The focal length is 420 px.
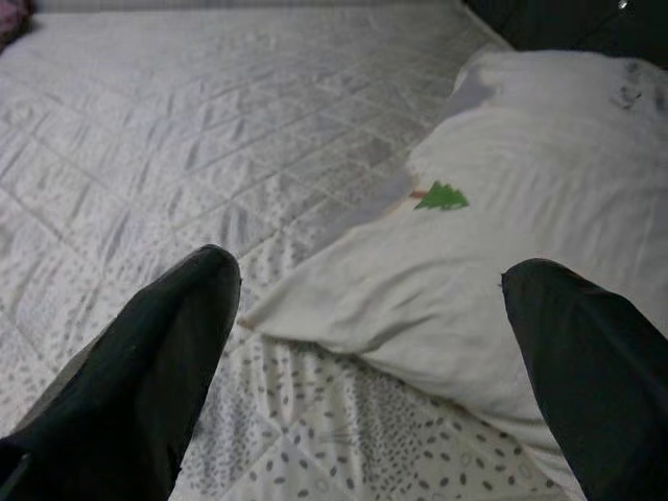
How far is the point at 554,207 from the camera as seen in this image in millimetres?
365

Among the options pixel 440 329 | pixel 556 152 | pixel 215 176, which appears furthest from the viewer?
pixel 215 176

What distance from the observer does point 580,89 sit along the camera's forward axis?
0.48 metres

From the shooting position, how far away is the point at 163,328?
0.217ft

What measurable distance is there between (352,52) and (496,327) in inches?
32.71

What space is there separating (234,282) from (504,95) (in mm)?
488

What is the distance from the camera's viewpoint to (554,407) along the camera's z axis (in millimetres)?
84

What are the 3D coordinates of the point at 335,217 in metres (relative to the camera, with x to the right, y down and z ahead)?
(0.003, -0.041, 0.574)

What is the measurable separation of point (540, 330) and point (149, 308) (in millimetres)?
76

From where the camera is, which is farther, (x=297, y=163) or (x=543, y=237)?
(x=297, y=163)

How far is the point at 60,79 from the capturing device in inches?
34.95

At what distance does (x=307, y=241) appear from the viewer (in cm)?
54.1

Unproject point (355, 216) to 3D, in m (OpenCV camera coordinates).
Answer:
(0.022, -0.031, 0.425)

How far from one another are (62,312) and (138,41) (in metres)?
0.83

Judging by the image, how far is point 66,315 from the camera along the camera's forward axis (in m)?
0.46

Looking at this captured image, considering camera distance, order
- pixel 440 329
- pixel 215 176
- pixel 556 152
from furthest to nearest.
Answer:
pixel 215 176
pixel 556 152
pixel 440 329

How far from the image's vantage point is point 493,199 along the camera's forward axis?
37.8cm

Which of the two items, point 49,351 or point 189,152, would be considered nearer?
point 49,351

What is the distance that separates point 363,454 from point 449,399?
8.6 cm

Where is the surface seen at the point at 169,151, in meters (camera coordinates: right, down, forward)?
(-0.267, -0.157, 0.689)

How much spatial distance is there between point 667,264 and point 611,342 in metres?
0.36

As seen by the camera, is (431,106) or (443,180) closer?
(443,180)

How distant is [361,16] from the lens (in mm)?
1152
